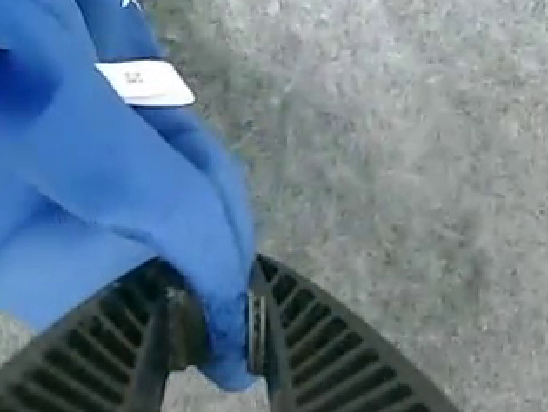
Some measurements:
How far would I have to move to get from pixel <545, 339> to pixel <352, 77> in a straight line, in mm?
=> 128 mm
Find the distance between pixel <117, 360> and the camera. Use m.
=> 0.107 m
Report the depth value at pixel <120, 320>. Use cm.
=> 11.7 cm
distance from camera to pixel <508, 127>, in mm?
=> 314 mm
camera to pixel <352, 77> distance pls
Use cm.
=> 29.6 cm
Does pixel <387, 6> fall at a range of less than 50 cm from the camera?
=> Yes
